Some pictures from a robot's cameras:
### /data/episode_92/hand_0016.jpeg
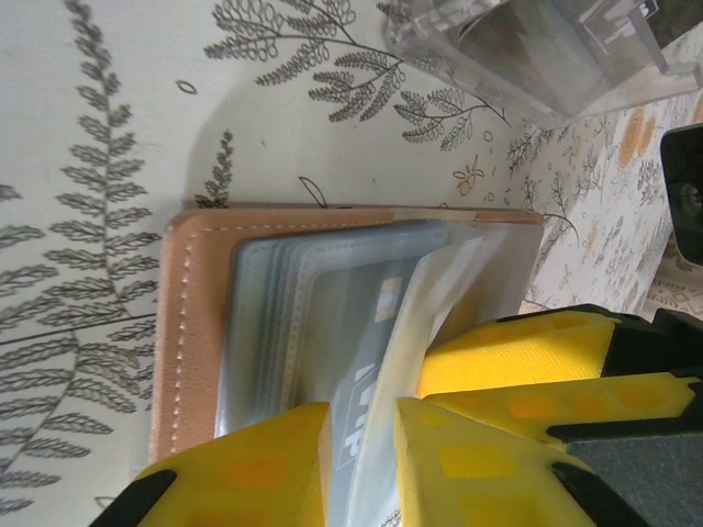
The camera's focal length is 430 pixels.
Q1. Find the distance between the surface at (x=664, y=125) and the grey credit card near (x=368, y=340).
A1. 33.5cm.

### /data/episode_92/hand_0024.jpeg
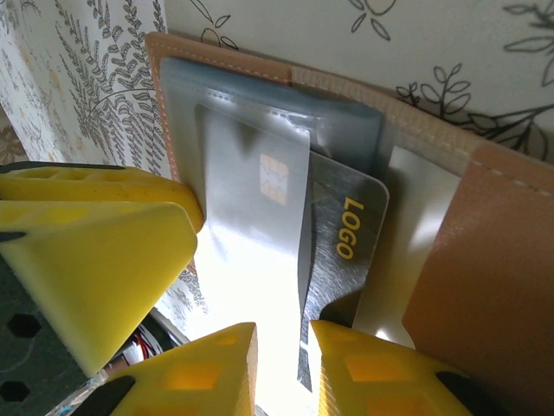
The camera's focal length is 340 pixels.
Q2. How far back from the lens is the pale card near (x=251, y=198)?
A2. 9.4cm.

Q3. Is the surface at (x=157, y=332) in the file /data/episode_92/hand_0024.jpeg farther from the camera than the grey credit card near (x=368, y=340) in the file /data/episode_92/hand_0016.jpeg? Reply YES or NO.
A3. YES.

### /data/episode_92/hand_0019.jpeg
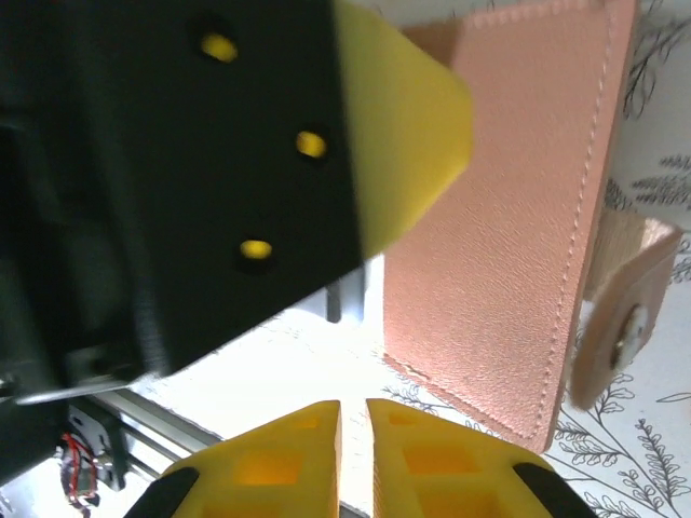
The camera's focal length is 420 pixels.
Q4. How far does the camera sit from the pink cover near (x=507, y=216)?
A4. 10.0cm.

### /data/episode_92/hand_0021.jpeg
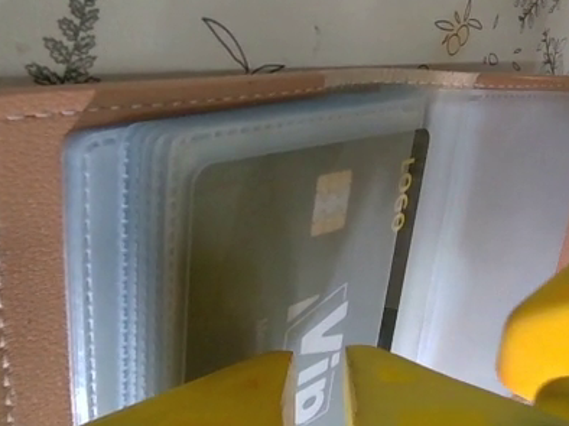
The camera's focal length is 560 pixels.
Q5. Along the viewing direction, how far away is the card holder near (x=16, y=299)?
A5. 7.4cm.

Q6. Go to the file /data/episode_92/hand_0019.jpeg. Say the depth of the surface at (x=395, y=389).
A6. 16.7cm.

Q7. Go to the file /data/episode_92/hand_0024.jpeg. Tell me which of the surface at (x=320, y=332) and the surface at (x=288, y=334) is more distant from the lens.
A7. The surface at (x=288, y=334).

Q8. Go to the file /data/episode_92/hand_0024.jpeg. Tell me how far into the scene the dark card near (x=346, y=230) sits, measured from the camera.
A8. 7.5cm.

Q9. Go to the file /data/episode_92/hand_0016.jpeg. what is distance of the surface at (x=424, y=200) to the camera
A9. 12.6cm.

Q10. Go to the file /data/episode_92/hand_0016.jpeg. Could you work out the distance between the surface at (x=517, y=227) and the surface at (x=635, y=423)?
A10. 9.2cm.

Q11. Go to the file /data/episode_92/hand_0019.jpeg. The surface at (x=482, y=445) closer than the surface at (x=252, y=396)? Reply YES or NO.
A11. YES.

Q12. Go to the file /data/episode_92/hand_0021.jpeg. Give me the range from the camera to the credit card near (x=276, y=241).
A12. 8.9cm.

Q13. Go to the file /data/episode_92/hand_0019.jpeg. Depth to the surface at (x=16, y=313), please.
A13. 5.9cm.

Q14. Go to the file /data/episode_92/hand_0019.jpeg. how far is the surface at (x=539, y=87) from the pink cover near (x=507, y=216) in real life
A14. 2.9cm.

